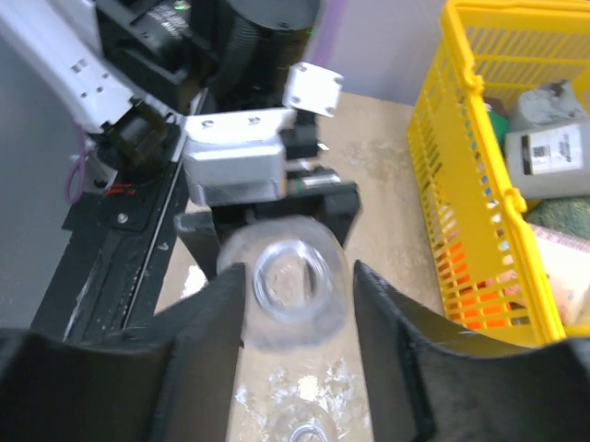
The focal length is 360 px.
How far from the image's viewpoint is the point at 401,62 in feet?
2.158

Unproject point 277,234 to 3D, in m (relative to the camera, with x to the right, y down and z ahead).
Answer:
(-0.011, 0.004, 0.165)

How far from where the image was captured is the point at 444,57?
0.485 m

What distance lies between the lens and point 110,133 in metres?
0.432

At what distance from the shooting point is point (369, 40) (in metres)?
0.628

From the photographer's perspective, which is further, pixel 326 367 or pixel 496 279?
pixel 326 367

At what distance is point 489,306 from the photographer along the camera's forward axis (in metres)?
0.408

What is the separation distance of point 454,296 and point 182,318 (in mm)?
489

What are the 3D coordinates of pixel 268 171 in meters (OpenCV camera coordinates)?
(-0.014, -0.022, 0.148)

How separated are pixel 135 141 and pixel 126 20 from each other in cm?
25.6

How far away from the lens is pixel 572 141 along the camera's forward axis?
47.7 cm

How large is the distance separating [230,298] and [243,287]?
0.078 feet

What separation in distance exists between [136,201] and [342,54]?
1.447 ft

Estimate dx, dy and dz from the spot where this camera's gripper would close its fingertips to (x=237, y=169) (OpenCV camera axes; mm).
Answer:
(-24, -40, -5)

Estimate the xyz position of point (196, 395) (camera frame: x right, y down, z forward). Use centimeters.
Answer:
(-2.3, 3.7, 7.8)

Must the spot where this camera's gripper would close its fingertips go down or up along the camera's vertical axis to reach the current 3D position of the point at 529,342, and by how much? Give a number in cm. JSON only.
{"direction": "down", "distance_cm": 9.3}

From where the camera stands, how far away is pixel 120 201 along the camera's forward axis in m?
0.545

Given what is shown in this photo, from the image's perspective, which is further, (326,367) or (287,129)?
(326,367)

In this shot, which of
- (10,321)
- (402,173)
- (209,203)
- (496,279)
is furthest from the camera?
(402,173)

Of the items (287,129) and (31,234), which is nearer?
(287,129)

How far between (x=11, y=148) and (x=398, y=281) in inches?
25.24

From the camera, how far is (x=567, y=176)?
487 mm

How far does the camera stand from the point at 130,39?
0.228 m

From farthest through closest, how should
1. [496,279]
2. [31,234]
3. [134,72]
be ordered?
1. [31,234]
2. [496,279]
3. [134,72]

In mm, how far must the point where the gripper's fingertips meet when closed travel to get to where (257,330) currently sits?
34

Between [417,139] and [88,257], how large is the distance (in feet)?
1.773

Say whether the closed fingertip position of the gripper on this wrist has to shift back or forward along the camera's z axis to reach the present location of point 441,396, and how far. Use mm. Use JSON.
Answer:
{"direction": "back", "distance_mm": 92}
